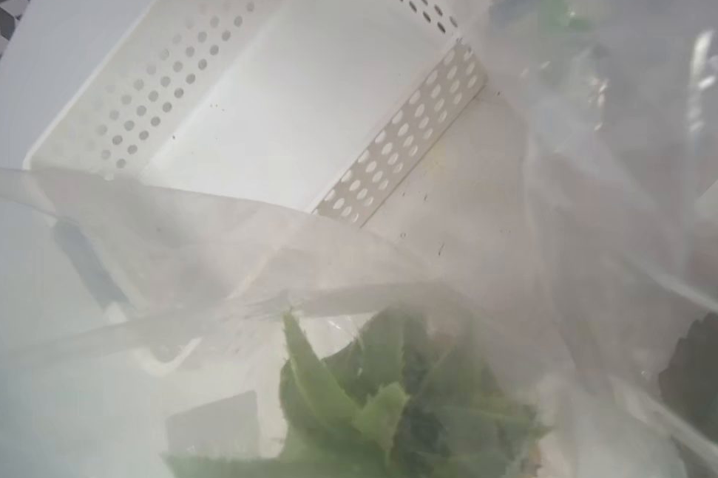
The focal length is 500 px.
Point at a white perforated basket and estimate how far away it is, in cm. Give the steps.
Position in the image: (293, 73)
Edge pixels: (154, 3), (387, 194)
Span in the image = sqrt((387 - 154)**2 + (194 - 3)**2) = 301 px
Physical span ~ 21.7 cm
Distance = focal length * physical span / span in the image = 500 * 21.7 / 301 = 36.0 cm
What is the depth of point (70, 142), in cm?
37.5
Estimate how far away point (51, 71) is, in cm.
49.7
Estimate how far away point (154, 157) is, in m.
0.420
